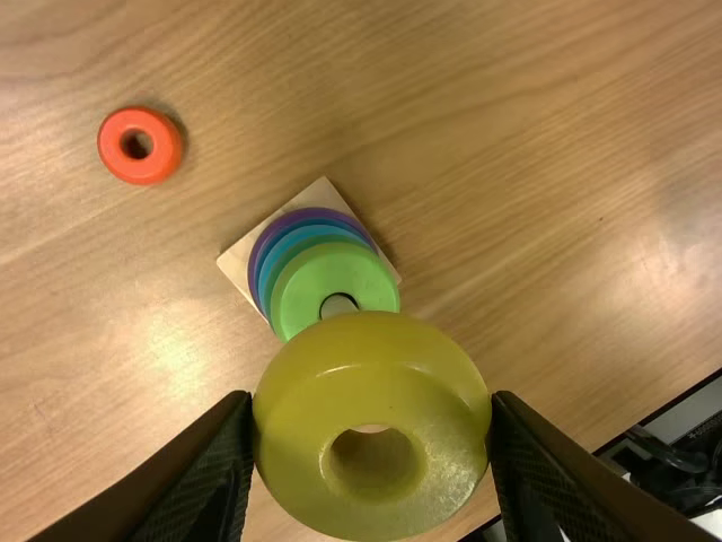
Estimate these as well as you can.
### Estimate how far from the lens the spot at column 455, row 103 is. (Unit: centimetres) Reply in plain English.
The spot at column 455, row 103 lies at roughly 29.7 cm from the camera.

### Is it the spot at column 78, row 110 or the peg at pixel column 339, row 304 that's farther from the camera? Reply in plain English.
Comparing how far the spot at column 78, row 110 and the peg at pixel column 339, row 304 are from the camera, the farther is the spot at column 78, row 110.

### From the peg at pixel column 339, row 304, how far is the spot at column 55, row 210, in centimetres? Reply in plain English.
The direct distance between the peg at pixel column 339, row 304 and the spot at column 55, row 210 works out to 19.5 cm.

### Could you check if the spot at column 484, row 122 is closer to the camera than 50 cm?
yes

